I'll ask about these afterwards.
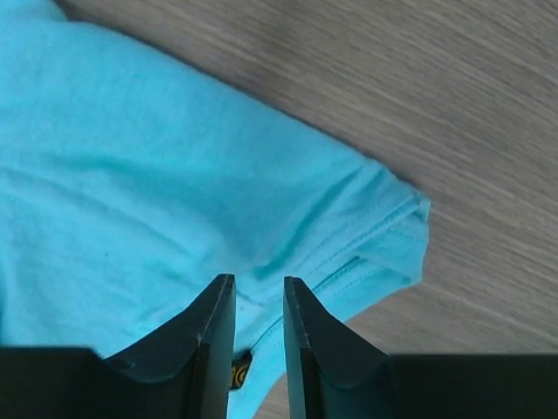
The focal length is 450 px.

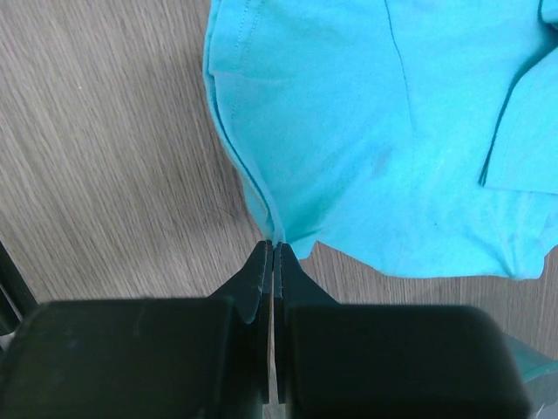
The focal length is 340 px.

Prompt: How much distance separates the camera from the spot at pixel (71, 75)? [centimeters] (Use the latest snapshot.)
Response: 16.1

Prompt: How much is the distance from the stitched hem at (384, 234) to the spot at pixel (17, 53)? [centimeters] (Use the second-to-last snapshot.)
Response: 14.9

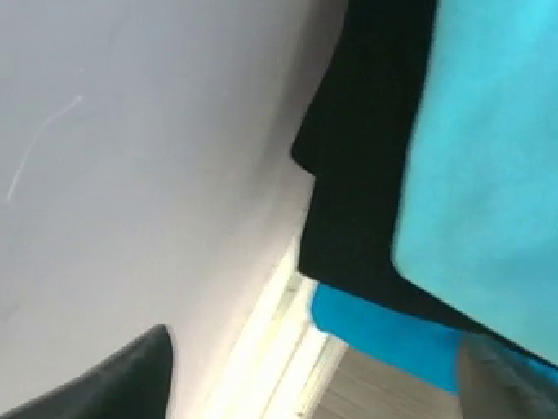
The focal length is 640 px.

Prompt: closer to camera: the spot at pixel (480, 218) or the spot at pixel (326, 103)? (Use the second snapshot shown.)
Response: spot at pixel (326, 103)

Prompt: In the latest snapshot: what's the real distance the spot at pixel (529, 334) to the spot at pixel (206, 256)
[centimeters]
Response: 15.0

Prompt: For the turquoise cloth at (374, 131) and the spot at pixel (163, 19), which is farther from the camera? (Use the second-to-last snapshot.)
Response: turquoise cloth at (374, 131)

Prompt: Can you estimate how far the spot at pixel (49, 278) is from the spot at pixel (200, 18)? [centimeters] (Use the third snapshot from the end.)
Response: 12.0

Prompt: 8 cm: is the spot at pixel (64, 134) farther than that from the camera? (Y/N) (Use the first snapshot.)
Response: Y.

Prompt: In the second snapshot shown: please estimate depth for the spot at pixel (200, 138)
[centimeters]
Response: 18.6

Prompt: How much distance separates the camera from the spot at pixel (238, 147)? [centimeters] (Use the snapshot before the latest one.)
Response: 18.8

